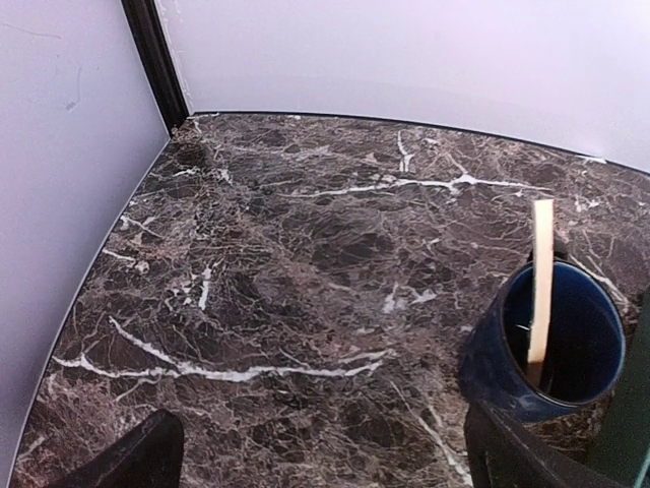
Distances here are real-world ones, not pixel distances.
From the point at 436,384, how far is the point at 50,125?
42.3 centimetres

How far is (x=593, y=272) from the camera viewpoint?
26.0 cm

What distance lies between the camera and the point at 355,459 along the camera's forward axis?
0.643 ft

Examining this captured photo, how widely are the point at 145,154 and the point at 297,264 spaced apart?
0.312 metres

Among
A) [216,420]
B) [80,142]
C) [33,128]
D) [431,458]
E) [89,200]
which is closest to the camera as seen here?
[431,458]

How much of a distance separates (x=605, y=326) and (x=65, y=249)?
0.481 metres

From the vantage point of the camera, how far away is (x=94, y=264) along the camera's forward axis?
300mm

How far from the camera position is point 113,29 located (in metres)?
0.325

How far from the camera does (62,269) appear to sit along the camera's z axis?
1.026 ft

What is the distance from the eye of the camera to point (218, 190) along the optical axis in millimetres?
346

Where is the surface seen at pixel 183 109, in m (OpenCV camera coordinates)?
(-0.199, -0.203, 0.468)

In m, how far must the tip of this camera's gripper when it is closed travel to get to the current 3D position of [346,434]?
0.138

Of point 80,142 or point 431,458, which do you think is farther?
point 80,142

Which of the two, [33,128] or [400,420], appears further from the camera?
[33,128]

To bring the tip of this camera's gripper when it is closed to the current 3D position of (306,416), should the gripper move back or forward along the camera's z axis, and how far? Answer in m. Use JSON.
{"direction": "forward", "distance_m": 0.125}

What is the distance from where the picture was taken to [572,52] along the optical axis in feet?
0.936

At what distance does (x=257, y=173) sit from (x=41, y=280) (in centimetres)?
26.0

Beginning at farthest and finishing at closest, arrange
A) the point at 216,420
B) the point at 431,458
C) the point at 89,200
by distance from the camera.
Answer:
the point at 89,200, the point at 216,420, the point at 431,458

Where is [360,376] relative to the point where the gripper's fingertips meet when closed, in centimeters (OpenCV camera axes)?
(2.8, 3.9, 14.0)

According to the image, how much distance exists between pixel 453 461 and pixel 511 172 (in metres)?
0.298

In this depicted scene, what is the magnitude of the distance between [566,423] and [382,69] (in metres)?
0.404

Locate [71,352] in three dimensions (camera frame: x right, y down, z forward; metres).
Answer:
(-0.216, 0.094, 0.246)

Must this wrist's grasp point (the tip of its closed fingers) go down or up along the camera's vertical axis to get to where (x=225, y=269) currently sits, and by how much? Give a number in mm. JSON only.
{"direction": "up", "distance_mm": 31}

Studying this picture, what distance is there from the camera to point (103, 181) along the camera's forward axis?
14.50 inches

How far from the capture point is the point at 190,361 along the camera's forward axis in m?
0.242

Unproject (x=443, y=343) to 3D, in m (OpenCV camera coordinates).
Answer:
(0.093, 0.072, 0.239)
